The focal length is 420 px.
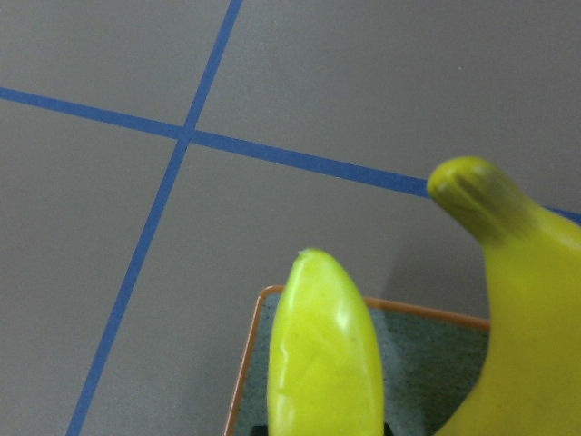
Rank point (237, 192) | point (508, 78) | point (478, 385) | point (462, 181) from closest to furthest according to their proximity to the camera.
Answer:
point (462, 181) → point (478, 385) → point (508, 78) → point (237, 192)

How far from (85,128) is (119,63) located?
60mm

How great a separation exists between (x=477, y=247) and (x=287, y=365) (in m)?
0.14

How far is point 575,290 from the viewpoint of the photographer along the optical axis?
0.11 m

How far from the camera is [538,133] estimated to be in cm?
22.8

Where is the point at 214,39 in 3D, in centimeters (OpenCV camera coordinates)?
(-5.7, -13.5, 31.5)

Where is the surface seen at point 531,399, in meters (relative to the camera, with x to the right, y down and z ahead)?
(0.073, 0.055, 0.128)

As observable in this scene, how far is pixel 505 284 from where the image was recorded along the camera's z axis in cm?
12.1

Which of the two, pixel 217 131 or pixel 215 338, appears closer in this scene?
pixel 215 338

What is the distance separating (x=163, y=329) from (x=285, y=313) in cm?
16.1

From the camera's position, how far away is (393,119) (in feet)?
0.84

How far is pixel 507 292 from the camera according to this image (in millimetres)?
122

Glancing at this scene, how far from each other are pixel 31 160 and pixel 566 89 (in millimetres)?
386

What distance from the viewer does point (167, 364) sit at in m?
0.27

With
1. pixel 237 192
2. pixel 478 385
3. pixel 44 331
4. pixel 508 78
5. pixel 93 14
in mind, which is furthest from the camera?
pixel 93 14

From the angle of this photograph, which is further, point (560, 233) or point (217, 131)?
point (217, 131)

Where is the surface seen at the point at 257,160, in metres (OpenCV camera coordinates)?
(-0.022, -0.040, 0.280)

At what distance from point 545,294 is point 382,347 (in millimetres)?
76

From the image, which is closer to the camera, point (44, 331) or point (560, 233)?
point (560, 233)

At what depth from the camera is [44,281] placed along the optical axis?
12.47 inches

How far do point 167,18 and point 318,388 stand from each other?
0.32m

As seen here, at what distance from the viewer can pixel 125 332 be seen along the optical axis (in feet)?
0.93

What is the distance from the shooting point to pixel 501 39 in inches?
9.67
